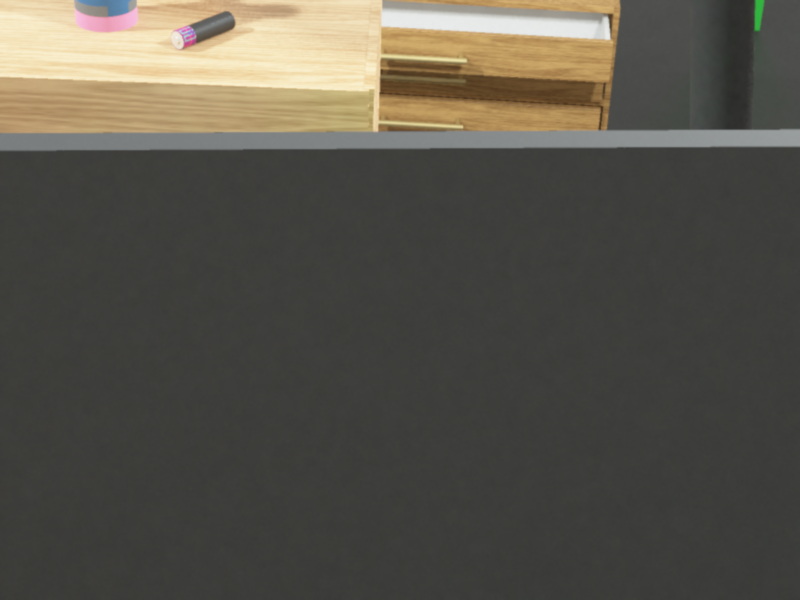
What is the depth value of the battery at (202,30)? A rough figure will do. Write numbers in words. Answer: One hundred fifty-three centimetres
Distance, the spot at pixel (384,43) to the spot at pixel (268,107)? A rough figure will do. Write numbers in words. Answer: One hundred thirty-nine centimetres
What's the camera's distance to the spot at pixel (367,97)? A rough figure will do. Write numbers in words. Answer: One hundred forty-seven centimetres
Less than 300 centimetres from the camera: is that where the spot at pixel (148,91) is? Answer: Yep
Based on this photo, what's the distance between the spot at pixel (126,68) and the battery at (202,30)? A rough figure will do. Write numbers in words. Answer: Nine centimetres
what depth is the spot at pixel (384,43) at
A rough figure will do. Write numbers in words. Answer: Two hundred eighty-four centimetres
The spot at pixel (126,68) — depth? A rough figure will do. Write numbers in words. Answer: One hundred forty-nine centimetres
